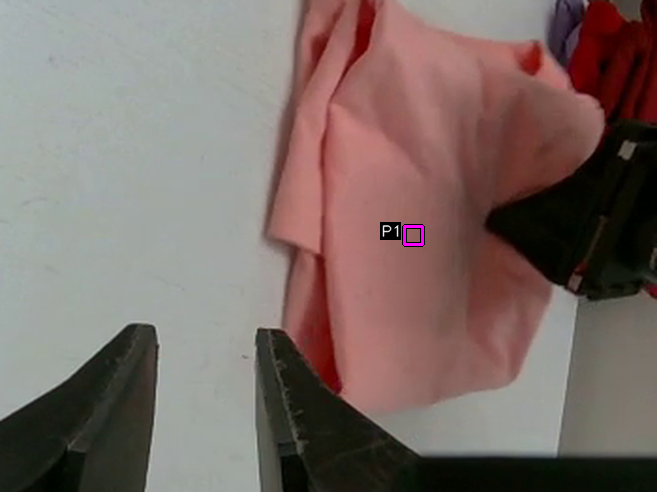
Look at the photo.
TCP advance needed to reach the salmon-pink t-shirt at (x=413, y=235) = 222 millimetres
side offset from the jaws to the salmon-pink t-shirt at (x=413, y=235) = right: 118 millimetres
